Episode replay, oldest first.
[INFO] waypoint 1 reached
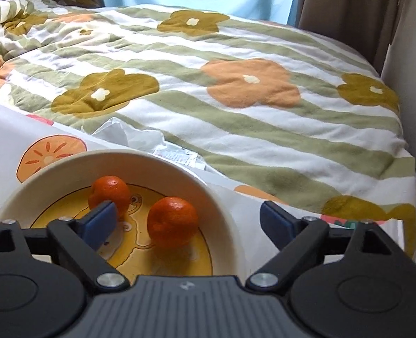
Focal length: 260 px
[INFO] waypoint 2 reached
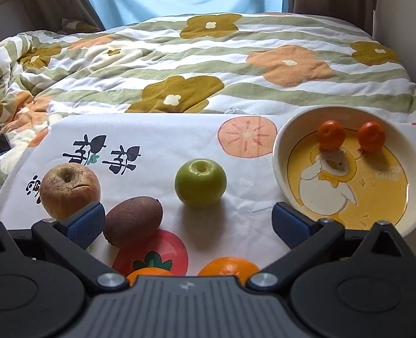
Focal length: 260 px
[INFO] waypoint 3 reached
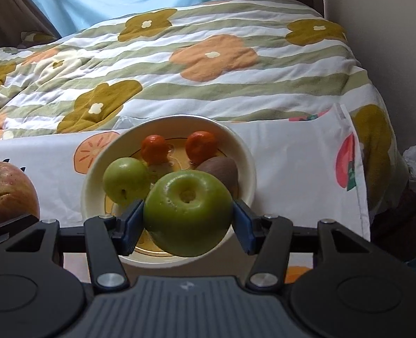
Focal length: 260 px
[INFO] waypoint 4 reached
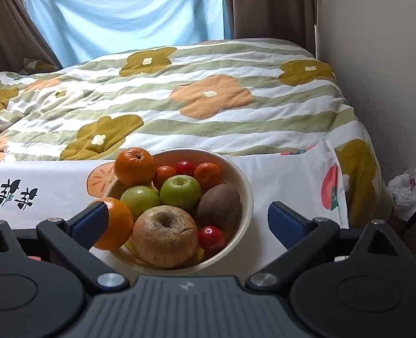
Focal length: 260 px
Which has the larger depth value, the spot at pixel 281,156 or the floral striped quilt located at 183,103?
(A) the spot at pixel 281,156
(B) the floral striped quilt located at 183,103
B
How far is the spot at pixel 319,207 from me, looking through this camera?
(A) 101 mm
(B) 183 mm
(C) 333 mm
C
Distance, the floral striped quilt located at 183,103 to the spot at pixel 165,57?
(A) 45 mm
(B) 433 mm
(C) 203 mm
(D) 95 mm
B
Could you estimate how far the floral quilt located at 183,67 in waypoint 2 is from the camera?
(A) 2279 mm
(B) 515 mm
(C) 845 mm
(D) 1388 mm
C
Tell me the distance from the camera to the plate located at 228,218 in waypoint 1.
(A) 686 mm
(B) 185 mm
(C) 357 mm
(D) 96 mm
B
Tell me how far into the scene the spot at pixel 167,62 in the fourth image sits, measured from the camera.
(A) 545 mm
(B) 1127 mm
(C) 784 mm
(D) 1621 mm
B
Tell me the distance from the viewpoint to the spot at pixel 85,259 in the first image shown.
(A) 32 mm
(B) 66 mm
B
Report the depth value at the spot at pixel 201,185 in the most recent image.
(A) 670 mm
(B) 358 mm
B
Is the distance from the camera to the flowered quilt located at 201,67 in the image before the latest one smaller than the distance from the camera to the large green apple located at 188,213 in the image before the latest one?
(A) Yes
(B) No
B
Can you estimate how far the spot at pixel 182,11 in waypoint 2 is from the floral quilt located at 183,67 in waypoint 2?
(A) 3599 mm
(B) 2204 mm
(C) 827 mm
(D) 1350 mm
C
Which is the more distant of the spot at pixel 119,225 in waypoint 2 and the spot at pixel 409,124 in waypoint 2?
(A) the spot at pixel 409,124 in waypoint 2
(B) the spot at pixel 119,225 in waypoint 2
A
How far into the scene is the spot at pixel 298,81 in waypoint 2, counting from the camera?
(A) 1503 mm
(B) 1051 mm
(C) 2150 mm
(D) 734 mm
D
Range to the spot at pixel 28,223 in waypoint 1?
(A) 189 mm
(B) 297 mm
A
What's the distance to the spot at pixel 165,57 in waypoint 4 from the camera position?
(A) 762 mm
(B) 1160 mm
B
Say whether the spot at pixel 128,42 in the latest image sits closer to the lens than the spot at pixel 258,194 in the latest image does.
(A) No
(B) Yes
A
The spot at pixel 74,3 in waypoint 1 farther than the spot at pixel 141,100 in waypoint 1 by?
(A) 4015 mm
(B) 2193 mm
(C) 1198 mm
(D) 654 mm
D
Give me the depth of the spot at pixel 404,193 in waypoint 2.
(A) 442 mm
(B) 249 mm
B
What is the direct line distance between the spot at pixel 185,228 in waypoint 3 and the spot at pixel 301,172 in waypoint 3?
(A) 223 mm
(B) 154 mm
A
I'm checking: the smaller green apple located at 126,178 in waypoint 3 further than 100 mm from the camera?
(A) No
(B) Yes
B
